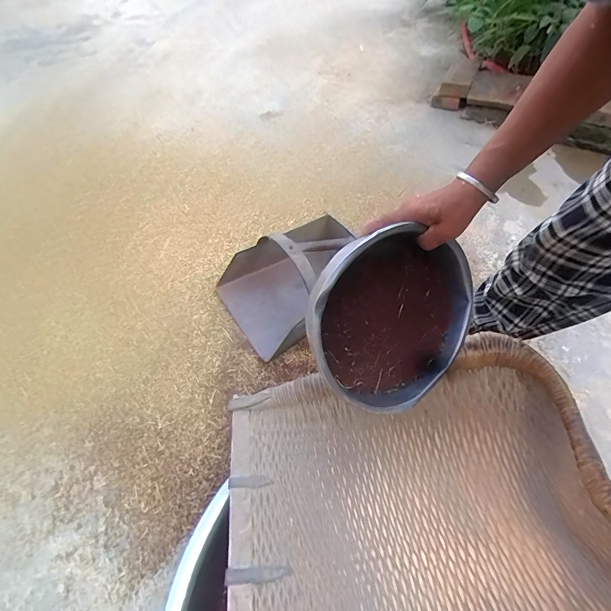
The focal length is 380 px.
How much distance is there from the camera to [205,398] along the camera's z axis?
0.926 meters

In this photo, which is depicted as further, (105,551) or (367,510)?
(105,551)

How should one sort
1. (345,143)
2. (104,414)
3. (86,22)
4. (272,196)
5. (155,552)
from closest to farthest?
(155,552) < (104,414) < (272,196) < (345,143) < (86,22)

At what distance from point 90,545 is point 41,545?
0.335 ft

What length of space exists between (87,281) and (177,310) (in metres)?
0.326

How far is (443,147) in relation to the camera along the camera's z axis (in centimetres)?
147.2

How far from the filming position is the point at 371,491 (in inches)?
23.55

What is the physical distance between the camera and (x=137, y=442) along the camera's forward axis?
0.883 m

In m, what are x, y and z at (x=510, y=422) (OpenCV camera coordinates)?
(0.344, 0.196, 0.633)

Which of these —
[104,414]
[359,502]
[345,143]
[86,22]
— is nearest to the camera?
[359,502]

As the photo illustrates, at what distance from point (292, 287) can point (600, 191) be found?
2.366 ft

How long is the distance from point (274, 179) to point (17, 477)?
45.34 inches

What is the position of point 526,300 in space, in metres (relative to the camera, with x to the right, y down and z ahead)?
(0.420, -0.009, 0.719)

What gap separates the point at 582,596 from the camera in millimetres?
477

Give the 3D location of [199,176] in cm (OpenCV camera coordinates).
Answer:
(-39.9, -49.0, 143.6)

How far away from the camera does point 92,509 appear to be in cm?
80.9

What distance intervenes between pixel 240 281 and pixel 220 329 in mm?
154

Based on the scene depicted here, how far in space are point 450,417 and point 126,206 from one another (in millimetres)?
1250

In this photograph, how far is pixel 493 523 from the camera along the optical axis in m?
0.554

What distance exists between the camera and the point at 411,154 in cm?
145.6

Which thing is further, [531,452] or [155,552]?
[155,552]

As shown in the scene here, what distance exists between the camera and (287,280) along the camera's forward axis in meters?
1.086

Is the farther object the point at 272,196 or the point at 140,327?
the point at 272,196
